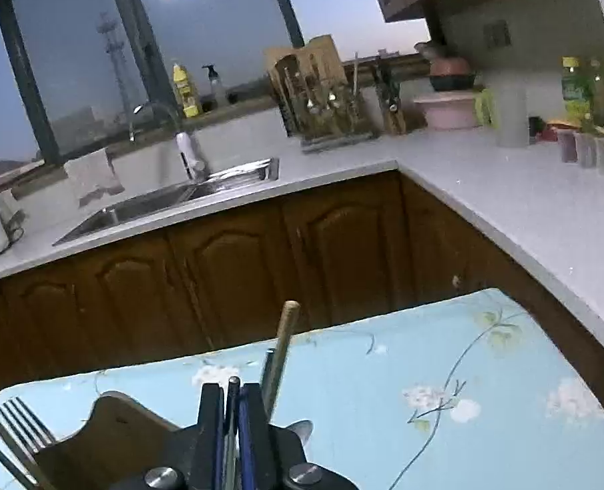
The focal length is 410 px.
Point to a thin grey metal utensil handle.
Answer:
[232, 392]

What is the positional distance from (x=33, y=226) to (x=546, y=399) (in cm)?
207.8

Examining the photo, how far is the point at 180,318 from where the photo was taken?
1.292 meters

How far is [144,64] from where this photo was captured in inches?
65.49

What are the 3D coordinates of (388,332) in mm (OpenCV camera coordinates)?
(107, 103, 487)

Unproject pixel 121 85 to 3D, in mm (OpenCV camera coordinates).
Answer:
(-806, -775, 1692)

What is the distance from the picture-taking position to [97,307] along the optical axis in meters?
1.263

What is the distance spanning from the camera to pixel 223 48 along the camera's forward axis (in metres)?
1.671

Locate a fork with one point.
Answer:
(19, 422)

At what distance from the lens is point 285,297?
4.209 ft

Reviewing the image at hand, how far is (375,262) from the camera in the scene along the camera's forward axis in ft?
4.114

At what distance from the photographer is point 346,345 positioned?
48.1cm

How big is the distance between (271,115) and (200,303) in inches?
31.88

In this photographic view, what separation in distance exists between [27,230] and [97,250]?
2.836ft

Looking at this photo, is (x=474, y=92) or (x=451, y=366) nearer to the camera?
(x=451, y=366)

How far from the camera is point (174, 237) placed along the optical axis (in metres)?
1.196

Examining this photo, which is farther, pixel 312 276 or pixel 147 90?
pixel 147 90

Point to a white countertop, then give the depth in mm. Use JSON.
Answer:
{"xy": [570, 233], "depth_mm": 503}

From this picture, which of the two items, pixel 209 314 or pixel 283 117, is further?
pixel 283 117

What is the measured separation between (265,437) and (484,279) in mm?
683
